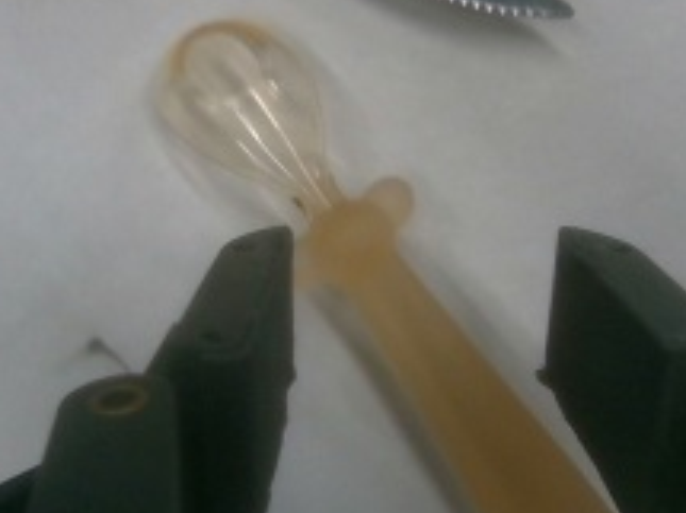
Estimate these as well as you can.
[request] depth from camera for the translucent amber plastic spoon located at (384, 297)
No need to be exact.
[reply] about 13 centimeters
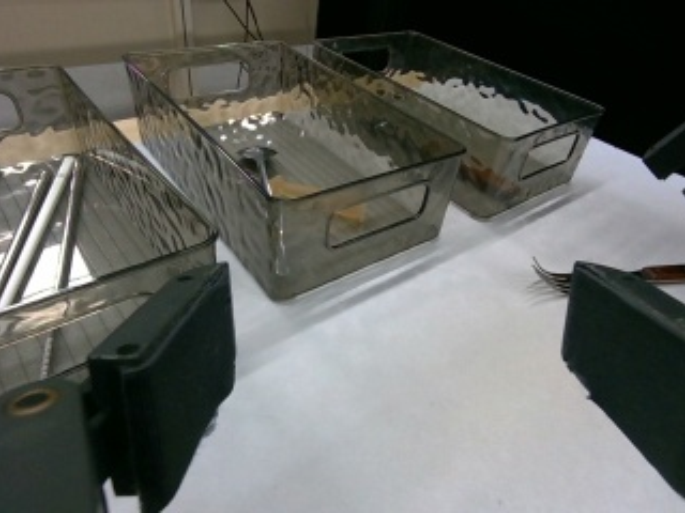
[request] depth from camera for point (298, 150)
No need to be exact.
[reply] about 45 centimeters
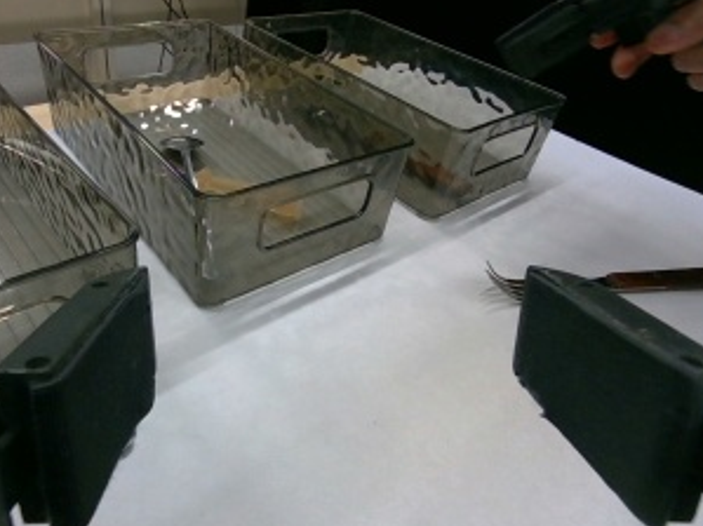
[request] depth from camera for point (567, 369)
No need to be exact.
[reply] about 9 centimeters
